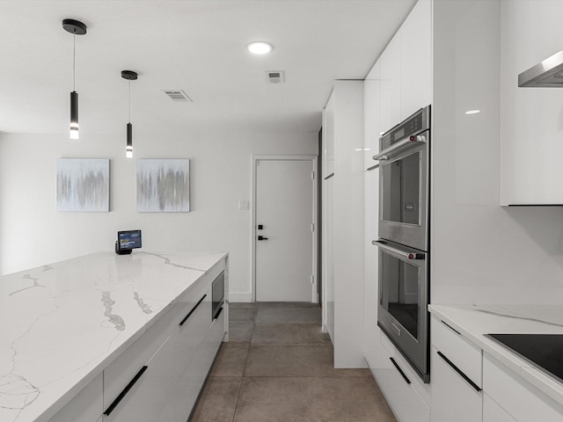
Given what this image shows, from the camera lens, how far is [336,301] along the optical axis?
3051 mm

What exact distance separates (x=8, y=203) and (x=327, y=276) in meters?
4.57

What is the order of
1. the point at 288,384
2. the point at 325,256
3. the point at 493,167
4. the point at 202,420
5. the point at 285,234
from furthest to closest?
the point at 285,234, the point at 325,256, the point at 288,384, the point at 202,420, the point at 493,167

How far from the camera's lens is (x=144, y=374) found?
4.69 ft

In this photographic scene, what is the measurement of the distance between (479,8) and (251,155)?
3723mm

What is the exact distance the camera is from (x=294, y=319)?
4.36 metres

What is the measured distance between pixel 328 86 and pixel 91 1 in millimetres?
1888

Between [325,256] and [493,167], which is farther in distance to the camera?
[325,256]

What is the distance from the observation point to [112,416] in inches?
45.1

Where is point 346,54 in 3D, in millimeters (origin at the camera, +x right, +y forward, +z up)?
(440, 2545, 1064)

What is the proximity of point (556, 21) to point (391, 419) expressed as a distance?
2.21m

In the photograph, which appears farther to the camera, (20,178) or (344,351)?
(20,178)

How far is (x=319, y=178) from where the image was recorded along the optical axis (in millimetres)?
5105

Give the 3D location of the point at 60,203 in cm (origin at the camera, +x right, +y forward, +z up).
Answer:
(-306, 516, 10)

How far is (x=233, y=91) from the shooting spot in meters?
3.36

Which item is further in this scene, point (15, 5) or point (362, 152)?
point (362, 152)

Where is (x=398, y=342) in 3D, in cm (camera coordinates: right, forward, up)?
(63, 203, -72)

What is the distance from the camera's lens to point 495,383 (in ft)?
3.96

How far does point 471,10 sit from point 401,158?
722 millimetres

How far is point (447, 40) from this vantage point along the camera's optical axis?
1652 millimetres

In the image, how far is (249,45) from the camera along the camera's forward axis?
240 cm

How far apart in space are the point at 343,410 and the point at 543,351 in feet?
5.20

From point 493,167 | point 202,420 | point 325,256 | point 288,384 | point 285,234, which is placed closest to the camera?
point 493,167
